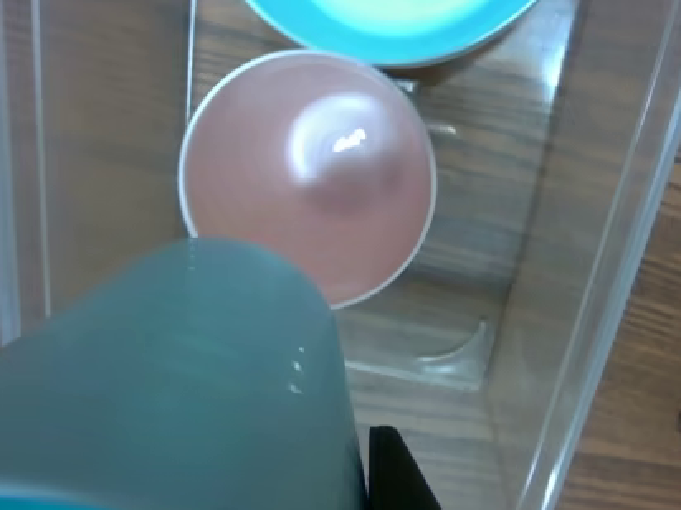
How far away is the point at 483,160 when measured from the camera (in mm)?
228

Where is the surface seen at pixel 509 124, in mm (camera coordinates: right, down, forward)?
(71, -54, 222)

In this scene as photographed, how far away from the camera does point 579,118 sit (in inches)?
8.49

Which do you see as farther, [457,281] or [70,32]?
[457,281]

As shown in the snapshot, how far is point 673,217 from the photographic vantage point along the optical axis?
218 mm

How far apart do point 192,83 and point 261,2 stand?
88mm

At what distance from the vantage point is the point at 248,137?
0.161m

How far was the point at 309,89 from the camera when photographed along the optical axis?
157mm

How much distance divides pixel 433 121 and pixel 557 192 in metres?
0.061

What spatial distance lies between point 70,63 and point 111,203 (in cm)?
6.1

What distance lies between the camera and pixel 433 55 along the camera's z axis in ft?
0.531

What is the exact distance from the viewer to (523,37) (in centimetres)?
21.2

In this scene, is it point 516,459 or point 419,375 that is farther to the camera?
point 419,375

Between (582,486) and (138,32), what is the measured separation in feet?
0.991

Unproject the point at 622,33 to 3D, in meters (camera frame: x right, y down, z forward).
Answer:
(0.109, -0.085, 0.204)

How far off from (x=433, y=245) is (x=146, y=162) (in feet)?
0.467

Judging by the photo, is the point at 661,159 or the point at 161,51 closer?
the point at 661,159

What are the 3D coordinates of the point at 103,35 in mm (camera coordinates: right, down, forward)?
(-98, -91, 223)

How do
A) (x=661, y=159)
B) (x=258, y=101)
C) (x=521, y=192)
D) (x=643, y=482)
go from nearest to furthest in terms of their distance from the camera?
(x=661, y=159) → (x=258, y=101) → (x=521, y=192) → (x=643, y=482)

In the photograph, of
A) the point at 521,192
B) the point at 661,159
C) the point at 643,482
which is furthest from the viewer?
the point at 643,482

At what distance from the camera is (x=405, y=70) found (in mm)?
225

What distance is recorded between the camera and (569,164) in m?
0.221

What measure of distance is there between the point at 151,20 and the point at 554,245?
0.205 metres
